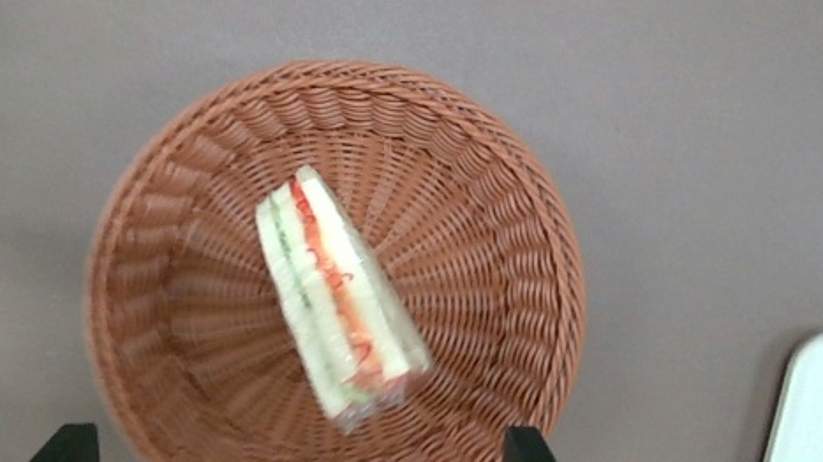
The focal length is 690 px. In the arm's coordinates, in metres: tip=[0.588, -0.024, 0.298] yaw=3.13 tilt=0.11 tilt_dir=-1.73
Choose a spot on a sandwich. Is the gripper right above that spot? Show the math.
Sandwich: pixel (337, 297)
Spot straight below the gripper: (326, 297)
Error right in the picture ≈ 0.006 m
Error up in the picture ≈ 0.000 m
Picture right, in the arm's axes = (cos(yaw), sin(yaw)) = (cos(3.13), sin(3.13)) = (-1.000, 0.012)
Picture up, in the arm's axes = (-sin(yaw), cos(yaw)) = (-0.012, -1.000)
Move = error right × picture right + error up × picture up = 0.006 × (-1.000, 0.012) + 0.000 × (-0.012, -1.000) = (-0.006, 0.000) m
Target = tip + move = (0.588, -0.024) + (-0.006, 0.000) = (0.582, -0.024) m
Length of the move = √((-0.006)² + 0.000²) = 0.006 m
Lined up (within 0.02 m)? 0.006 < 0.02, so yes
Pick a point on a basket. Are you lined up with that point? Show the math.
Basket: pixel (168, 369)
Spot straight below the gripper: (326, 297)
Error right in the picture ≈ -0.104 m
Error up in the picture ≈ -0.060 m
Picture right, in the arm's axes = (cos(yaw), sin(yaw)) = (cos(3.13), sin(3.13)) = (-1.000, 0.012)
Picture up, in the arm's axes = (-sin(yaw), cos(yaw)) = (-0.012, -1.000)
Move = error right × picture right + error up × picture up = -0.104 × (-1.000, 0.012) + (-0.060) × (-0.012, -1.000) = (0.105, 0.059) m
Target = tip + move = (0.588, -0.024) + (0.105, 0.059) = (0.693, 0.035) m
Length of the move = √(0.105² + 0.059²) = 0.120 m
Lined up (within 0.02 m)? 0.120 ≥ 0.02, so no
